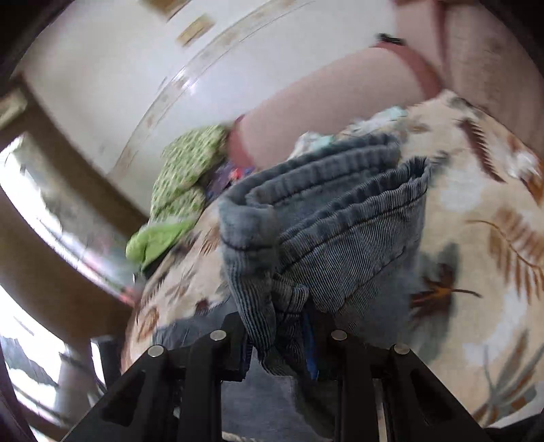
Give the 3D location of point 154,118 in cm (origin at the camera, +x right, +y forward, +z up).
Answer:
(-65.8, 84.8, 65.4)

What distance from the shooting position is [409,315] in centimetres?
18.2

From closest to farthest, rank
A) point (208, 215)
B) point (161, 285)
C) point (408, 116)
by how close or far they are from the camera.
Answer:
point (408, 116) < point (161, 285) < point (208, 215)

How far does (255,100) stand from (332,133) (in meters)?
0.454

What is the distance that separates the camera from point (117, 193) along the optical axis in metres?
1.078

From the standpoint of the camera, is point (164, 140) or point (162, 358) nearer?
point (162, 358)

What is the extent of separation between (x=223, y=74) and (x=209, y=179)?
50.0 cm

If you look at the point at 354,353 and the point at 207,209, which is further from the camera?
the point at 207,209

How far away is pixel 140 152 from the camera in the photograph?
1.001 m

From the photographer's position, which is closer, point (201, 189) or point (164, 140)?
point (201, 189)

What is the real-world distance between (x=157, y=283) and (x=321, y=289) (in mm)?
738

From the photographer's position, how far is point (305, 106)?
557mm

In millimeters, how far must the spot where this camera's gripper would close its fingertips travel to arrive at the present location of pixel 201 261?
478

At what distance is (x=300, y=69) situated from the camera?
658mm

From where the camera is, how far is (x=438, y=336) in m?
0.146

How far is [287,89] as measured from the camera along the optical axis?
59.8 cm

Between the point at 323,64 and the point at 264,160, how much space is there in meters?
0.524

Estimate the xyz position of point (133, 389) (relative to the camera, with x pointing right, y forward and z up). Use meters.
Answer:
(-0.049, 0.045, -0.052)

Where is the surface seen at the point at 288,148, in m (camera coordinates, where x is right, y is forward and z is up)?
(0.039, 0.633, 0.295)

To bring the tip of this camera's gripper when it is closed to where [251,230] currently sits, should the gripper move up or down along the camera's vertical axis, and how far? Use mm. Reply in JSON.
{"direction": "up", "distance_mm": 40}

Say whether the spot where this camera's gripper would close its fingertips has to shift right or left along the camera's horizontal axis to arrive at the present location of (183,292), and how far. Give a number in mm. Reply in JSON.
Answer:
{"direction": "left", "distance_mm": 246}

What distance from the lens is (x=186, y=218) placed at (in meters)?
0.742

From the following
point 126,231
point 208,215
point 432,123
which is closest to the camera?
point 432,123

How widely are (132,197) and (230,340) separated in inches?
58.61

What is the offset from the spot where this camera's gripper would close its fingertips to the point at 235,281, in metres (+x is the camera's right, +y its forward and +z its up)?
(-0.017, -0.048, 0.020)

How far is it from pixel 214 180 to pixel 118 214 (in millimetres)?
816

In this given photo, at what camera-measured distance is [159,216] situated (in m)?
0.731
